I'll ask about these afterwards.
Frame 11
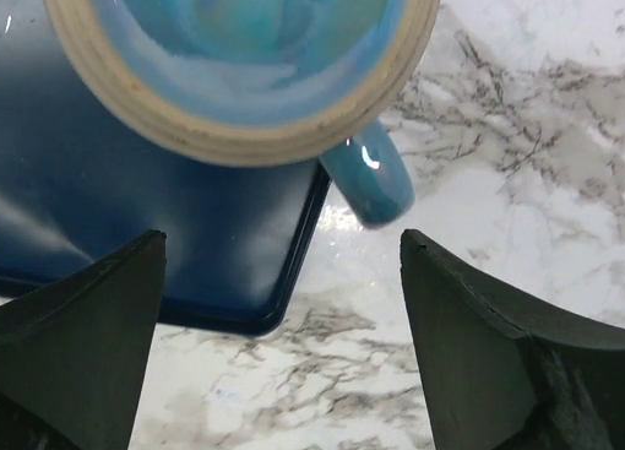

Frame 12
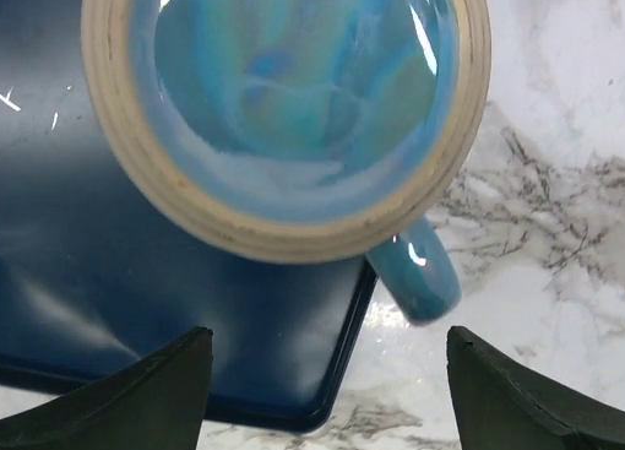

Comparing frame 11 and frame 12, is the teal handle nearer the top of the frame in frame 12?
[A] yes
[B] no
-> B
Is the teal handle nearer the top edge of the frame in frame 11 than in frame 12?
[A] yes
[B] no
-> A
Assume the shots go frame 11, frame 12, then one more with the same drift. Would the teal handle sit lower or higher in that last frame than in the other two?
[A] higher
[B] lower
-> B
